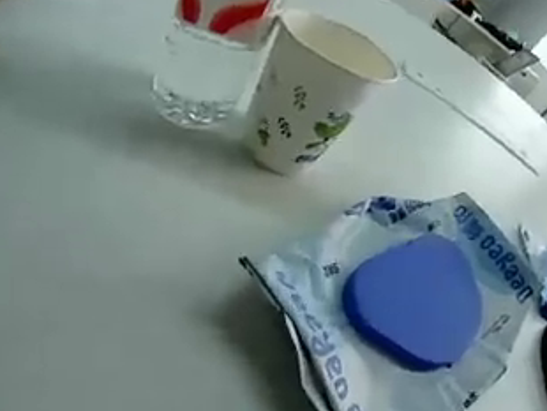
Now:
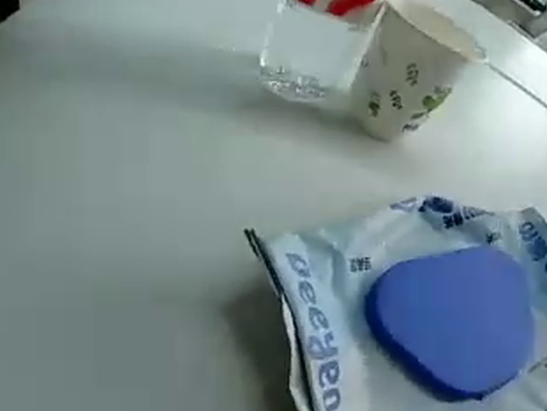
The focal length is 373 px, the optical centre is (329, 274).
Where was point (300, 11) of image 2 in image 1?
[189, 30]
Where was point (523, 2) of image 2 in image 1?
[498, 40]
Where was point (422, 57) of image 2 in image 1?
[314, 78]
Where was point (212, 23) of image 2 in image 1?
[130, 42]
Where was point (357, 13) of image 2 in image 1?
[245, 30]
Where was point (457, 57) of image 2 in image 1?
[355, 78]
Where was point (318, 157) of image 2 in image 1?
[194, 191]
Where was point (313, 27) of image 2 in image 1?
[203, 47]
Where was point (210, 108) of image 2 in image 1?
[95, 134]
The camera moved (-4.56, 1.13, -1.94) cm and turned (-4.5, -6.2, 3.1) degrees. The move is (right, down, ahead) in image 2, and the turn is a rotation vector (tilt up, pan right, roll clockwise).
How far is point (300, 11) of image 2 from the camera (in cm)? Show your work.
In image 1: (189, 30)
Lens distortion: too large to triangulate
Estimated depth ≈ 16.0 cm
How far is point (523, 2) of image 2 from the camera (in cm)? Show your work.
In image 1: (498, 40)
Lens distortion: too large to triangulate
Estimated depth ≈ 240.7 cm
